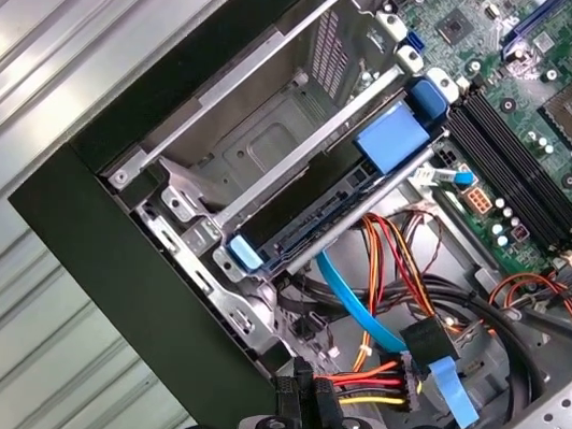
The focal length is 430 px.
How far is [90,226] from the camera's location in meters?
0.175

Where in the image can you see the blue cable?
(352, 312)

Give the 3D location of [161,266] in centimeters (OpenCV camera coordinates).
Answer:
(-5.1, 2.1, 17.4)

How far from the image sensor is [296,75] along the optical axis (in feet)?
1.118

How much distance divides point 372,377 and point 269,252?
6.9cm

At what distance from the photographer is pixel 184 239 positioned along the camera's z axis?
184 millimetres

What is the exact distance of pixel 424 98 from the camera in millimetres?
186

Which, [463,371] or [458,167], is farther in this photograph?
[458,167]

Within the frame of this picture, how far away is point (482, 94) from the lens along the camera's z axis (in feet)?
1.067

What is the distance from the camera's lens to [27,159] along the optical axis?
1.161ft

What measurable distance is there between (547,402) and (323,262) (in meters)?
0.124

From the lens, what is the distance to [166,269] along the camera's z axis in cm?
17.4

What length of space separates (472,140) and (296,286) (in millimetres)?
174

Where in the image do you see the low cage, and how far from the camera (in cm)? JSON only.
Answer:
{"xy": [260, 130], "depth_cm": 34.6}

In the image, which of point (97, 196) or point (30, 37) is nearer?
point (97, 196)

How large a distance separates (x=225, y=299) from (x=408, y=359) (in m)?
0.080

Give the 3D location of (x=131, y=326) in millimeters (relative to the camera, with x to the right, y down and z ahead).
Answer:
(-64, 47, 175)

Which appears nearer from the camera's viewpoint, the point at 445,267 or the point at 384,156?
the point at 384,156

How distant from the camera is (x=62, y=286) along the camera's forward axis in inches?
13.90

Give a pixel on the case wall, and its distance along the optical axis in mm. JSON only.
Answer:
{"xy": [119, 241], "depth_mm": 175}

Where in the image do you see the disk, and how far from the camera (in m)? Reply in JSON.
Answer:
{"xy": [333, 216], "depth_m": 0.201}
